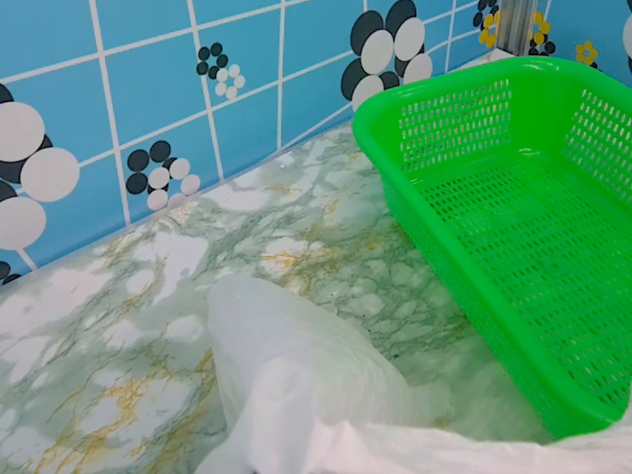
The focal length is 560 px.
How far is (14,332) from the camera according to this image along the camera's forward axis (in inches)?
19.35

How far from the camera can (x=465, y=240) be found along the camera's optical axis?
1.786ft

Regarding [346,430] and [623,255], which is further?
[623,255]

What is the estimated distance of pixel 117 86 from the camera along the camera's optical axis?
0.53m

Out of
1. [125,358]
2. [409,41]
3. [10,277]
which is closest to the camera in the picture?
[125,358]

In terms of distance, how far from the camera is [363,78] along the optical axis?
0.73 m

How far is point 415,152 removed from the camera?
1.944 ft

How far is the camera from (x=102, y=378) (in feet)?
1.50

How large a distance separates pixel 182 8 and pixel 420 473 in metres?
0.51

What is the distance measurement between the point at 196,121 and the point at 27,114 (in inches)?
6.92

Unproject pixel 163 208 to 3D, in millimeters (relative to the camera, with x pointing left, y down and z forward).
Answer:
(175, -33, 635)

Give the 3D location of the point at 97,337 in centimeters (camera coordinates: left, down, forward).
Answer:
(18.9, 7.9, 48.5)

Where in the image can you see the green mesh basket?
[450,81]

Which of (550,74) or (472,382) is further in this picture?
(550,74)

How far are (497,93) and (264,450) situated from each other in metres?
0.56

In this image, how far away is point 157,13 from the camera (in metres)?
0.52

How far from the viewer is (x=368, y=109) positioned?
0.55 m

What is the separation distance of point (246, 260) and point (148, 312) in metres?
0.10
